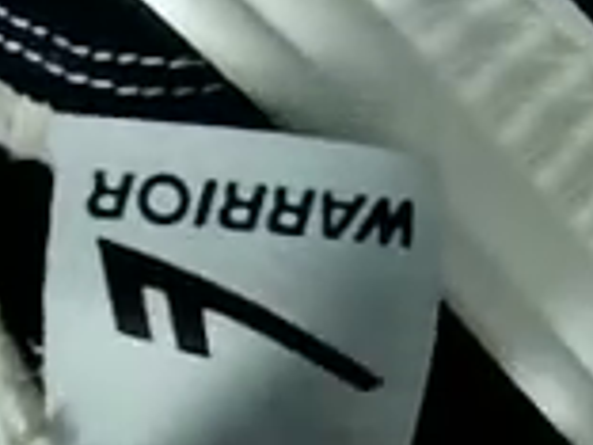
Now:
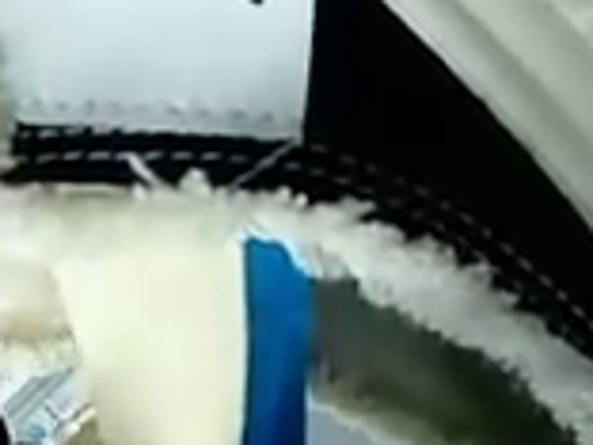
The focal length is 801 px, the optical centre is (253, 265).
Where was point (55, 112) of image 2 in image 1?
out of view
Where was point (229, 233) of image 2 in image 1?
out of view
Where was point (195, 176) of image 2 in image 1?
out of view
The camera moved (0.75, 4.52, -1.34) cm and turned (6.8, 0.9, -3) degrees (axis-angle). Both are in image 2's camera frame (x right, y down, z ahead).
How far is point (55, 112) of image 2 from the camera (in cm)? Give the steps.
Same point in image 1: out of view, so can't triangulate
Estimated depth ≈ 8.2 cm
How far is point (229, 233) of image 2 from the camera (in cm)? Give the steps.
Same point in image 1: out of view, so can't triangulate
Estimated depth ≈ 8.1 cm
